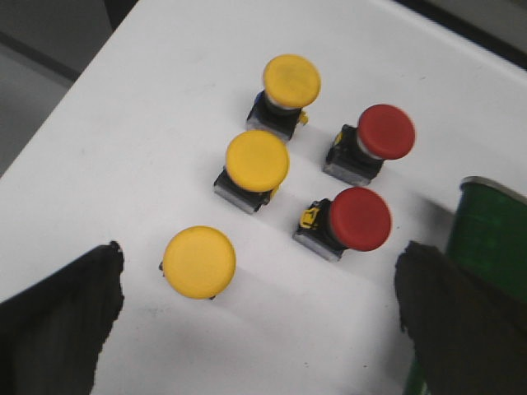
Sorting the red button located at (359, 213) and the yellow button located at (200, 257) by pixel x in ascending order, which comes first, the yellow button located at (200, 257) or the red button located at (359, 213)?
the yellow button
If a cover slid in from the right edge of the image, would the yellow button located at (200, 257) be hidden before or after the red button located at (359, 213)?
after
